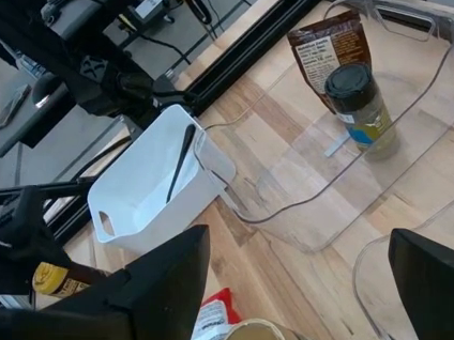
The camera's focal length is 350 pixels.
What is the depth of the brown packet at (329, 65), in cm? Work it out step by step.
Physical span ≈ 7.5 cm
Edge pixels: (304, 75), (369, 52)
Span in the image = √((369 - 304)² + (75 - 52)²) = 69 px
Distance = focal length · physical span / span in the image = 350 · 7.5 / 69 = 38.0 cm
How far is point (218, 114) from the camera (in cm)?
59.6
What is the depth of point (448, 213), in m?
0.319
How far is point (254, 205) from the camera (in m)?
0.448
